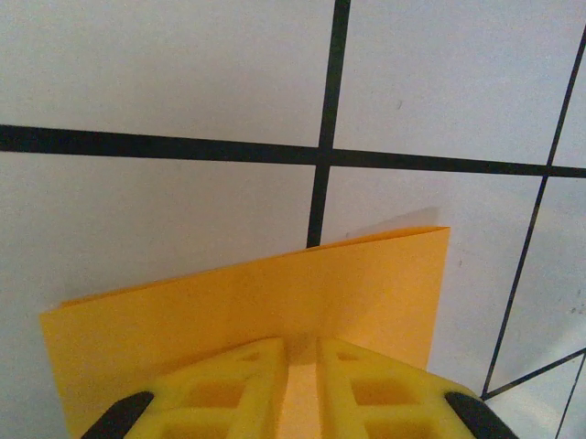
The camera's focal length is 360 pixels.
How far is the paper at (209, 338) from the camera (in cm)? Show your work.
Actual span ≈ 10.3 cm
Endpoints: (53, 370), (438, 293)
Span in the image = √((438 - 53)² + (370 - 293)²) = 393 px
Distance = focal length × actual span / span in the image = 360 × 10.3 / 393 = 9.4 cm
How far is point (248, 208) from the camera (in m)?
0.08
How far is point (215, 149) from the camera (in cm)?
7.0
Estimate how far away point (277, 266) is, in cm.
8.3
